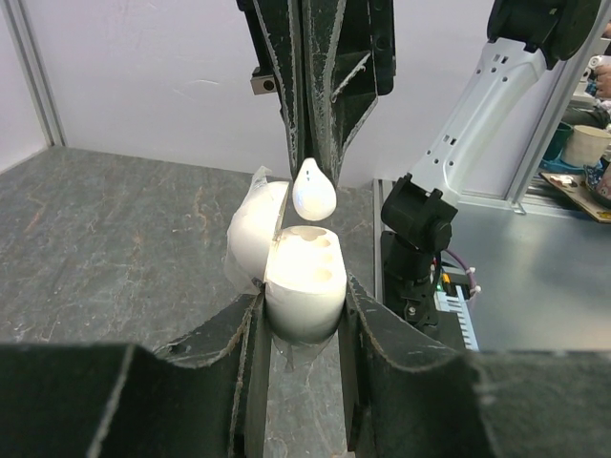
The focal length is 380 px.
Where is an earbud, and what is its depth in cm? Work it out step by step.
Pixel: (315, 199)
Endpoints: (300, 170), (324, 218)
Size in the image = sqrt((324 - 300)**2 + (218 - 170)**2) = 54 px
Real size ~ 2.0 cm
Distance = focal length * real size / size in the image = 380 * 2.0 / 54 = 14.1 cm
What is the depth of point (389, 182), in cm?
81.0
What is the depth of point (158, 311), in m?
0.47
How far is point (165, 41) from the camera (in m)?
0.71
